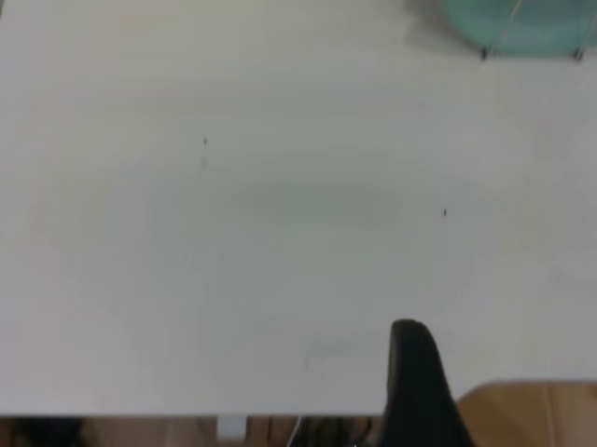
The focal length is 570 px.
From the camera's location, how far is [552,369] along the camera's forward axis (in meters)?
0.435

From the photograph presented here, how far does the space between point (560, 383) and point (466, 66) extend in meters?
0.283

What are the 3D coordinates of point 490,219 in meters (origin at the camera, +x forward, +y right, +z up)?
(0.476, 0.153, 0.009)

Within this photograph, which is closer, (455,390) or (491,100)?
(455,390)

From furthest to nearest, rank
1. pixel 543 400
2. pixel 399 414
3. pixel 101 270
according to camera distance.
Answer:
pixel 101 270 → pixel 543 400 → pixel 399 414

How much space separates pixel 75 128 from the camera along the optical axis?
0.529 m

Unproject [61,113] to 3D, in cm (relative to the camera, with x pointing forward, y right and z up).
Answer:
(53.5, -22.6, 10.9)

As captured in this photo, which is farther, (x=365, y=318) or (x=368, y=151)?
(x=368, y=151)

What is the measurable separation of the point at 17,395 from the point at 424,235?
35.0cm

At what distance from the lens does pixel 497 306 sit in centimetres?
45.2

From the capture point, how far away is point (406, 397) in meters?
0.094

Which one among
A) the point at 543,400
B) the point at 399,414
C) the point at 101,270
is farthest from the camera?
the point at 101,270

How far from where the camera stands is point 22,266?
489 millimetres

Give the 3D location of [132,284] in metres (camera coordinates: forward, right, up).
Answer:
(0.477, -0.143, -0.045)

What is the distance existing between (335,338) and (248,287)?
8.2 cm

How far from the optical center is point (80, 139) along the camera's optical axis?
525 millimetres

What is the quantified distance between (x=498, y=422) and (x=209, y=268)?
0.842 feet

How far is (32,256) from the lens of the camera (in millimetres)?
491

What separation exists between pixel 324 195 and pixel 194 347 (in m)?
0.166

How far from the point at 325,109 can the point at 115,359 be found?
27.9cm

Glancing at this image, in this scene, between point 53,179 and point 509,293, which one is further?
point 53,179

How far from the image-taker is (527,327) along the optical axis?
44.6cm

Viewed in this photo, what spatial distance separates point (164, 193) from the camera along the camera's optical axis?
1.648ft
